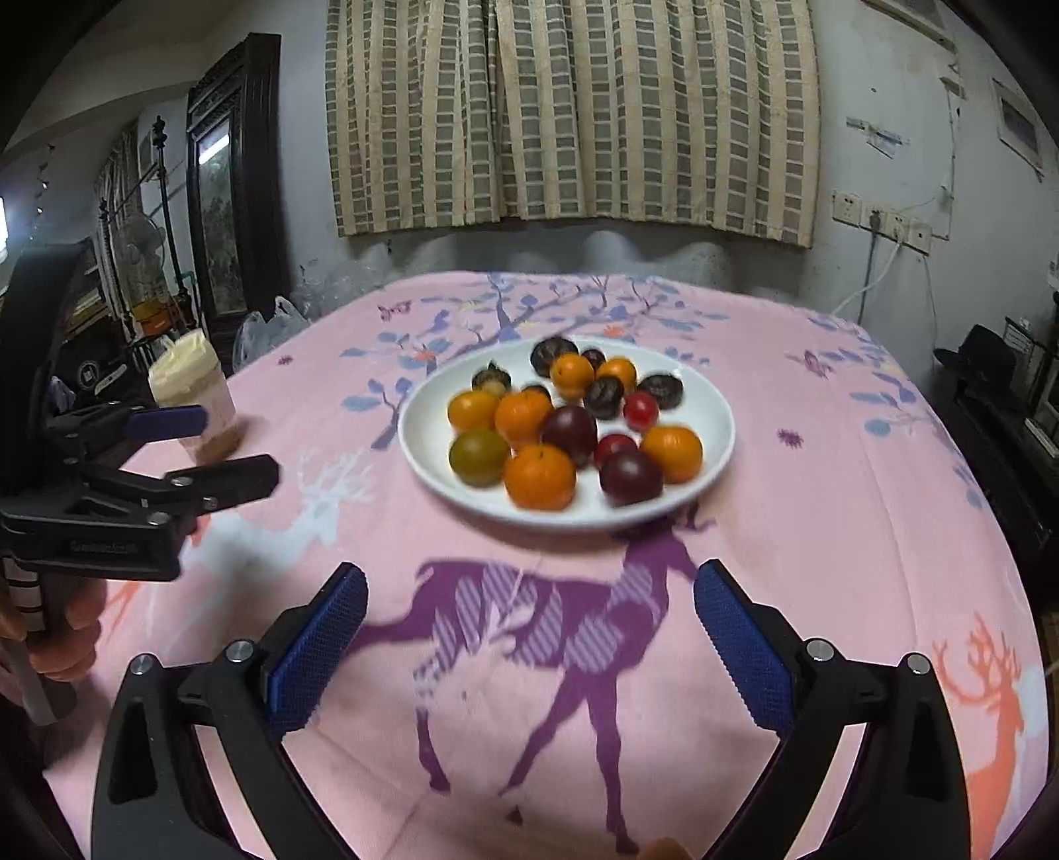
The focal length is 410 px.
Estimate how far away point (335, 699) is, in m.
0.161
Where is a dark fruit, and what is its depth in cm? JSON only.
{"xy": [568, 428], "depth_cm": 26.3}
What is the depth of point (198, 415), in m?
0.182
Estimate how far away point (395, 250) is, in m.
1.210
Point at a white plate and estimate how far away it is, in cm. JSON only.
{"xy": [424, 431], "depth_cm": 31.1}
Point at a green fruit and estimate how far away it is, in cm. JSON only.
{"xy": [480, 455], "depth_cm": 25.8}
